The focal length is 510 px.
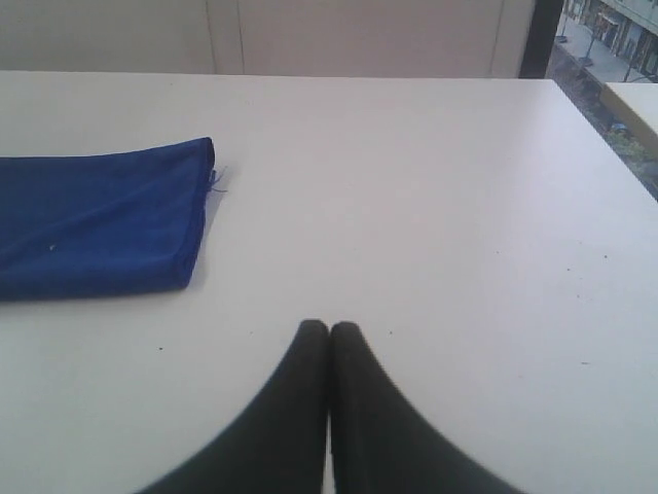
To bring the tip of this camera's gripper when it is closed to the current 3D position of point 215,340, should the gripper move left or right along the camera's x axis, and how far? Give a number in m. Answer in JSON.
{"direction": "left", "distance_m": 0.072}

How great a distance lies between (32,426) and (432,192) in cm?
34.6

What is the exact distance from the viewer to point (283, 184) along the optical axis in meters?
0.48

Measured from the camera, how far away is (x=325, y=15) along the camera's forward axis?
2.881 ft

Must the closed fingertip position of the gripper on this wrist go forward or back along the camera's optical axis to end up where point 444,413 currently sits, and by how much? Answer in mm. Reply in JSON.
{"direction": "forward", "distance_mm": 160}

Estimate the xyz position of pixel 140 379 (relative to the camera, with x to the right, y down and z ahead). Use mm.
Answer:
(-111, 92, 302)

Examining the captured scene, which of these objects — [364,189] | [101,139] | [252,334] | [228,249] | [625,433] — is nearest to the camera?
[625,433]

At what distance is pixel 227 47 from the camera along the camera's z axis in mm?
914

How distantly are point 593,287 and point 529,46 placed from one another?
2.252 feet

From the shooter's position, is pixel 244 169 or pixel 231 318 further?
pixel 244 169

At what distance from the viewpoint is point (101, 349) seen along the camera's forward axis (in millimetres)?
321

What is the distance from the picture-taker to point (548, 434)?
26.8 centimetres

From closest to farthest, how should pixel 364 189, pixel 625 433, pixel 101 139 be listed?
pixel 625 433 < pixel 364 189 < pixel 101 139

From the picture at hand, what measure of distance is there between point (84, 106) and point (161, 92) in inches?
3.74

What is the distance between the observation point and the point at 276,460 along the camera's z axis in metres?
0.07

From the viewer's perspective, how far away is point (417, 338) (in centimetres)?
32.4

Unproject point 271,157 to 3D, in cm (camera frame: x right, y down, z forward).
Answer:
(-5.8, -6.9, 52.3)

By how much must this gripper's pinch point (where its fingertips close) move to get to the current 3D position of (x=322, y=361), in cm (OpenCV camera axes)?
(-0.1, -0.6, -2.5)

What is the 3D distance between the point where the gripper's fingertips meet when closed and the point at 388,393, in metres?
0.04

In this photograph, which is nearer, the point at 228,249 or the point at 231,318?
the point at 231,318

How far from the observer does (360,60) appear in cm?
92.2

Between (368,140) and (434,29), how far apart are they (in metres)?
0.44

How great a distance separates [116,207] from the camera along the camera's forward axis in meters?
0.42

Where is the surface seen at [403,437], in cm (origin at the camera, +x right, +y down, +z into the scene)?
(1.1, 3.0, 7.2)

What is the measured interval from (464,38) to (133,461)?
0.85 m

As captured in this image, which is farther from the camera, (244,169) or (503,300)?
(244,169)

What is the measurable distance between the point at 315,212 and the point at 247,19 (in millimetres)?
576
